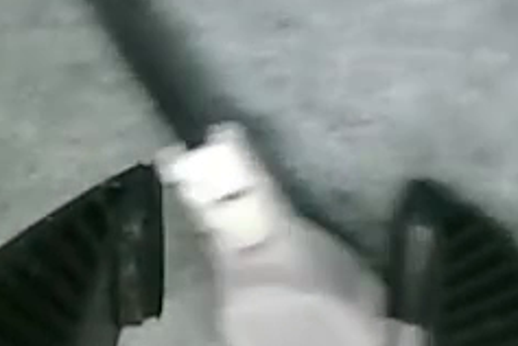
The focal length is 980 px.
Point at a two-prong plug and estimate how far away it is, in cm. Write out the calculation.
Location: (276, 292)
Opposite edges: (215, 313), (357, 262)
Apparent size = sqrt((357 - 215)^2 + (313 - 262)^2) = 151 px
Actual size ≈ 1.9 cm
Depth = focal length * actual size / apparent size = 980 * 1.9 / 151 = 12.3 cm
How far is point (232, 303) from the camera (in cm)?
12.3
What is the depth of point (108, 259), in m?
0.11
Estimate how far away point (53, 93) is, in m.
0.12
